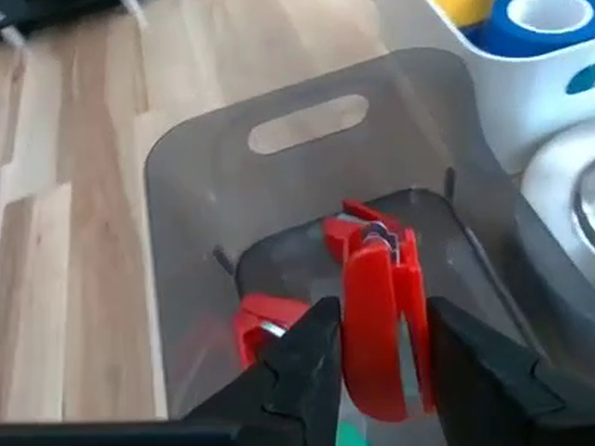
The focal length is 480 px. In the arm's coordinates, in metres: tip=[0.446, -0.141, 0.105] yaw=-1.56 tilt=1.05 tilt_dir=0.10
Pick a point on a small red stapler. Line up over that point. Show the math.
Small red stapler: at (378, 314)
Spot straight below the gripper: (390, 315)
Offset right in the image ≈ -0.002 m
Offset up in the image ≈ -0.007 m
Image right, in the arm's axes = (cos(yaw), sin(yaw)) = (cos(-1.56), sin(-1.56)) = (0.011, -1.000)
Image up, in the arm's axes = (-sin(yaw), cos(yaw)) = (1.000, 0.011)
Move = offset right × image right + offset up × image up = -0.002 × (0.011, -1.000) + (-0.007) × (1.000, 0.011) = (-0.007, 0.002) m
Goal = tip + move = (0.446, -0.141) + (-0.007, 0.002) = (0.439, -0.139) m
Distance to move = √((-0.007)² + 0.002²) = 0.007 m
Lined up before moving (within 0.02 m)? 0.007 < 0.02, so yes
